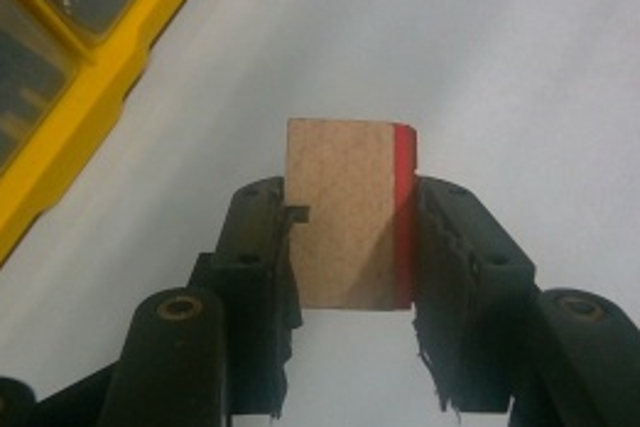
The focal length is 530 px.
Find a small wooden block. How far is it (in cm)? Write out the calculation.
Pixel: (351, 155)
Opposite edges: (349, 121), (349, 307)
Size in the image = 307 - 121 = 186 px
True size ~ 3.1 cm
Depth = focal length * true size / size in the image = 530 * 3.1 / 186 = 8.8 cm
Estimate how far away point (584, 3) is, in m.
0.237
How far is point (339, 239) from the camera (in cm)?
8.8
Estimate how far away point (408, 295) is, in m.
0.088
